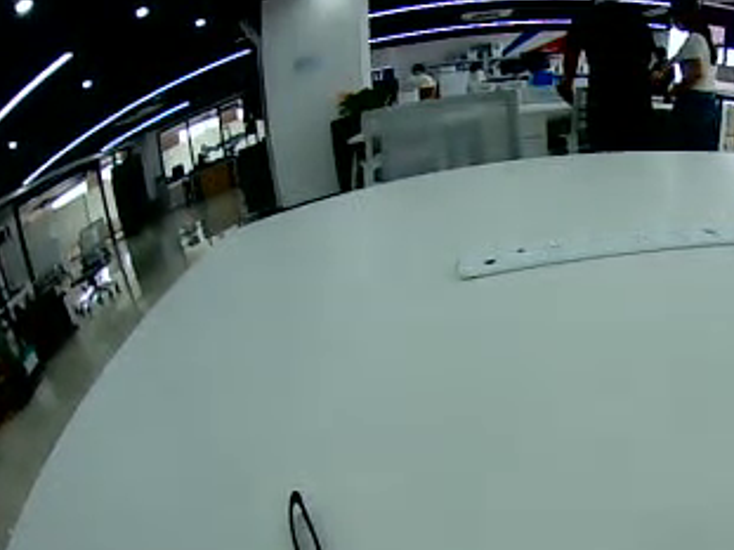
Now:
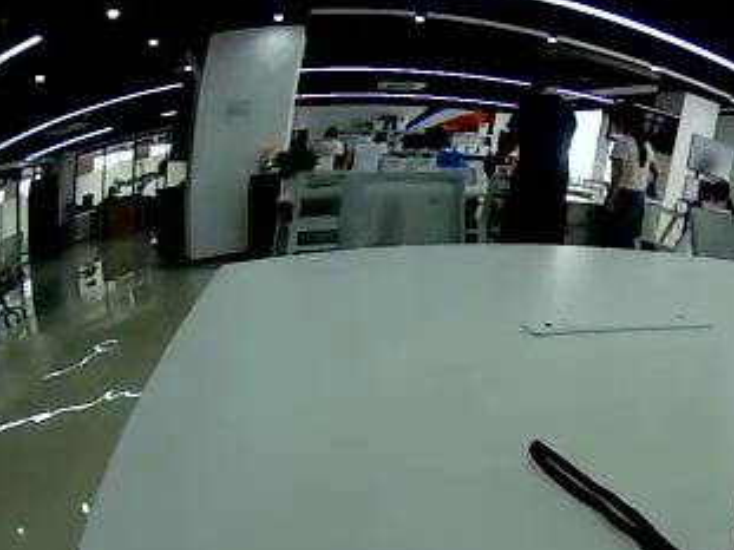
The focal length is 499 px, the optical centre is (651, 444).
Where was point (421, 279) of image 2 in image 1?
[395, 217]
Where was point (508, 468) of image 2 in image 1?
[263, 535]
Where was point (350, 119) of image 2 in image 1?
[441, 52]
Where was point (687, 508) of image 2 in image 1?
out of view
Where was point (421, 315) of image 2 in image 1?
[350, 269]
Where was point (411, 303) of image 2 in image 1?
[355, 253]
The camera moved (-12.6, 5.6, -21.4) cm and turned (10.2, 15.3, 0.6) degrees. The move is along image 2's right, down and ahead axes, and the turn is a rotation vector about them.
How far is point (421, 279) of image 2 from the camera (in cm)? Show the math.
In image 1: (395, 217)
Lens distortion: too large to triangulate
Depth ≈ 71.5 cm
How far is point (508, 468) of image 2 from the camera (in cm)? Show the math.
In image 1: (263, 535)
Lens distortion: too large to triangulate
Depth ≈ 33.0 cm
